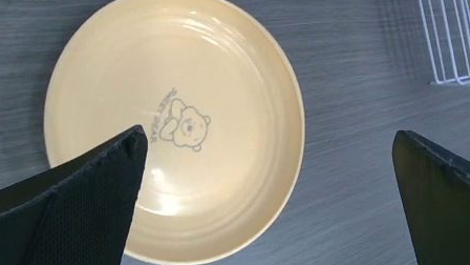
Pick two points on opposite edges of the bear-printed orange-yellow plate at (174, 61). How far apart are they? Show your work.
Actual size: about 19.5 cm
Edge pixels: (89, 18), (269, 225)
Size in pixels = sqrt((269 - 89)^2 + (225 - 18)^2) = 274 px
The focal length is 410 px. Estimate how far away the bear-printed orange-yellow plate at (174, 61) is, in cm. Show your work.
Distance = focal length * actual size / size in pixels = 410 * 19.5 / 274 = 29.2 cm
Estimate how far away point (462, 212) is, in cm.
9.7
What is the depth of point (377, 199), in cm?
43.5
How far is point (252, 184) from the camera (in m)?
0.334
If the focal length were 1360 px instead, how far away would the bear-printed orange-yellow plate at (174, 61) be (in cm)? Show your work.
Distance = focal length * actual size / size in pixels = 1360 * 19.5 / 274 = 96.8 cm
